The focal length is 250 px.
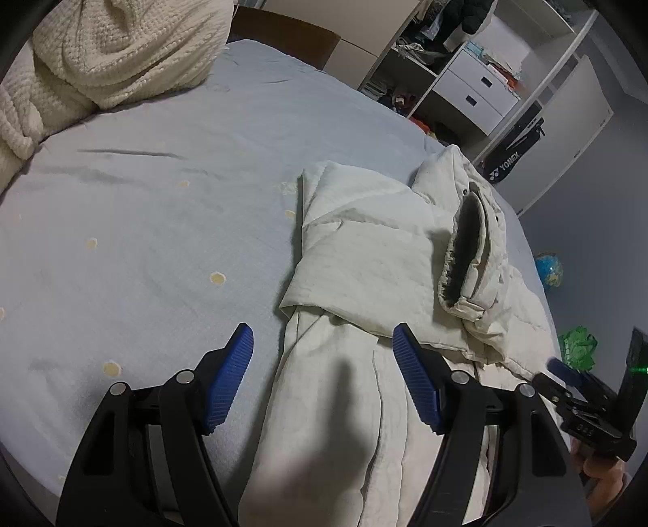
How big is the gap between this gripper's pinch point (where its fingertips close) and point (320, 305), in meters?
0.043

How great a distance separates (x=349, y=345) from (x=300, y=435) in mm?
69

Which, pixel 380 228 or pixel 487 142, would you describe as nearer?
pixel 380 228

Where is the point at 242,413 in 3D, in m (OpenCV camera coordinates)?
(-0.054, 0.098, 0.139)

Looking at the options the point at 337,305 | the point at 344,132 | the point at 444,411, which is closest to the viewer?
the point at 444,411

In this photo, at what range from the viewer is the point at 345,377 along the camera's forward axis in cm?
14.7

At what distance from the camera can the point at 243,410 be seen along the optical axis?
14.0 cm

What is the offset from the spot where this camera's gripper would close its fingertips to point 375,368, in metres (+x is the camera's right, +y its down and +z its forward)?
(0.037, 0.038, 0.033)

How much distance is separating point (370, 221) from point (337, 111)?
0.528m

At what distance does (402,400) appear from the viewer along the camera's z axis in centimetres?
15.7

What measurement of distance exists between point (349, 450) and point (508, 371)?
310 millimetres

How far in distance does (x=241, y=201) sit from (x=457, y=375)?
0.824 ft

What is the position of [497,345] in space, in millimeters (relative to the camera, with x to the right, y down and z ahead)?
(183, 84, 208)

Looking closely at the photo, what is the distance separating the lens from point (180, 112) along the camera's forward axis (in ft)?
1.044

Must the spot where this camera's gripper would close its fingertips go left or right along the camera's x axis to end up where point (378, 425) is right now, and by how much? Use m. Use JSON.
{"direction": "right", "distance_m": 0.034}

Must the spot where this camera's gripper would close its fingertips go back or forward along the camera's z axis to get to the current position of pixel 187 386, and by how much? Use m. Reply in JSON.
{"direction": "back", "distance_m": 0.065}

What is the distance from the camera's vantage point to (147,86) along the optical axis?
0.261 meters

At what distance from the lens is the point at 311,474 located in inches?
3.89

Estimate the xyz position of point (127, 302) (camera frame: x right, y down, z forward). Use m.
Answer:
(-0.146, 0.027, 0.142)

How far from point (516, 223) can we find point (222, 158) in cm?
117.1

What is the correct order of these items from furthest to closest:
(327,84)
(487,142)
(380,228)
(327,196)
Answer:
(487,142) > (327,84) > (327,196) > (380,228)

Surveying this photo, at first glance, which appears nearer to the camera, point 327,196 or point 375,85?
point 327,196

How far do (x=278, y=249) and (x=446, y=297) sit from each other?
0.519 ft

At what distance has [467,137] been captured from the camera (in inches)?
60.77

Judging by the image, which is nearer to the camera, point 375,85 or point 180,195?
point 180,195

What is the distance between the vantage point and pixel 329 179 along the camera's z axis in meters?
0.297

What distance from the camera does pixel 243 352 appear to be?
10.0 cm
